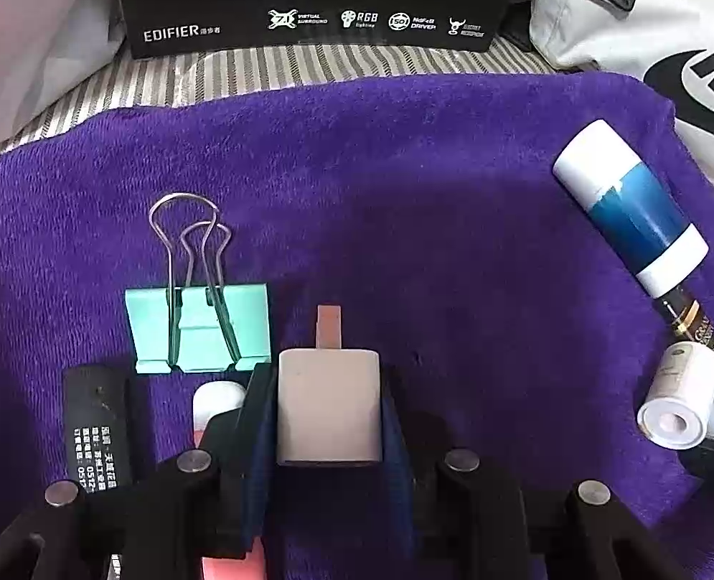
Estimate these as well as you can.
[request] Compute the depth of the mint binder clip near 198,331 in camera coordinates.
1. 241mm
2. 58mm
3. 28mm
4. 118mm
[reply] 4
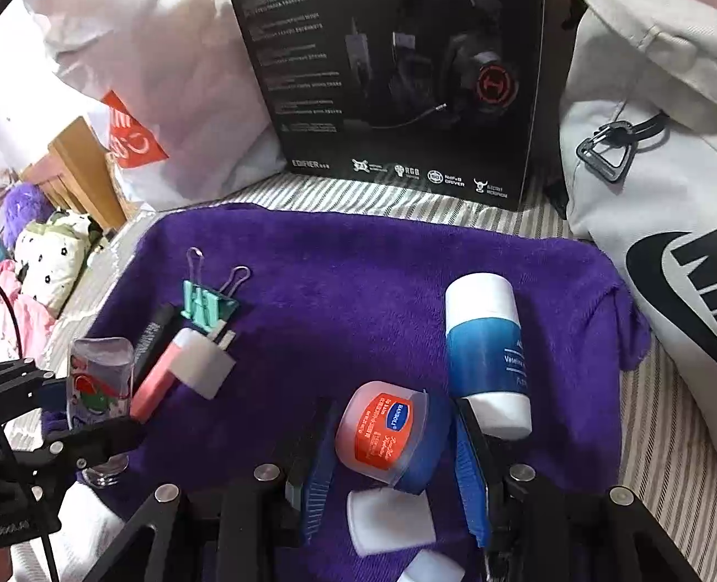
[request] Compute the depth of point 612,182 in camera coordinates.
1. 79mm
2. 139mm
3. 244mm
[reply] 2
